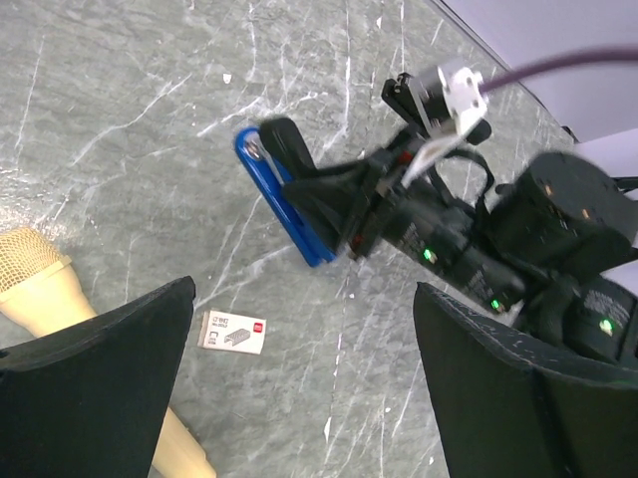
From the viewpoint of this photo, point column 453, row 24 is 61 cm away.
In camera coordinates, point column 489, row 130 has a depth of 51 cm.
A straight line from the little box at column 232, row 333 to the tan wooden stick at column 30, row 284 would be 15 cm long.
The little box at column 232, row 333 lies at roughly 33 cm from the camera.
